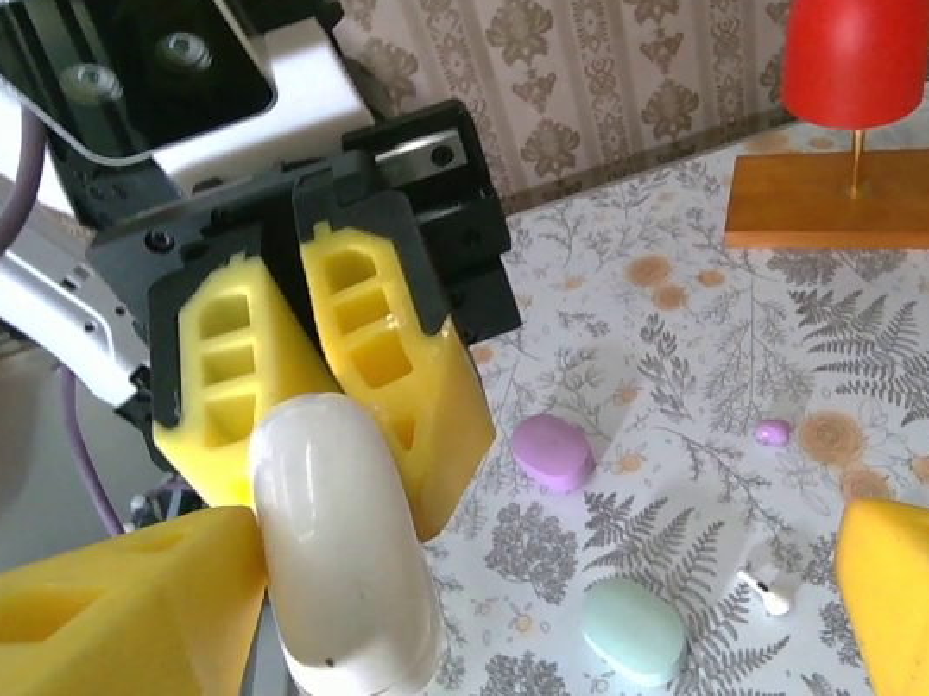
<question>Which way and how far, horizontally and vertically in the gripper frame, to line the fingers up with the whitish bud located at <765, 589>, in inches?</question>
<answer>4.7 inches right; 9.2 inches down</answer>
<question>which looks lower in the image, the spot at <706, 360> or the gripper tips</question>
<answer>the gripper tips</answer>
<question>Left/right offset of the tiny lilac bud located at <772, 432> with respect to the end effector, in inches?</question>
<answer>5.8 inches right</answer>
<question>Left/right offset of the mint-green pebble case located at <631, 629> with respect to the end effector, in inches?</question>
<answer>1.8 inches right</answer>
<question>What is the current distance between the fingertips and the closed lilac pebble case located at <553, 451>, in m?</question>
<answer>about 0.360 meters</answer>
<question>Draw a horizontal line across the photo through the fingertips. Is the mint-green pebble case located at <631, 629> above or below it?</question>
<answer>below</answer>
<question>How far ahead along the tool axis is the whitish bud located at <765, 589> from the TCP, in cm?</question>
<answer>about 18.8 centimeters</answer>
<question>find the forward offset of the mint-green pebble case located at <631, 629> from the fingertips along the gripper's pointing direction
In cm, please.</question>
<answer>about 17.1 centimeters</answer>
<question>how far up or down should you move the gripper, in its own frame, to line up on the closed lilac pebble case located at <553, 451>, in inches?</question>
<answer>8.6 inches down</answer>
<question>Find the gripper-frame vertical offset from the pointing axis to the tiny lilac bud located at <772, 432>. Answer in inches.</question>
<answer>7.9 inches down</answer>
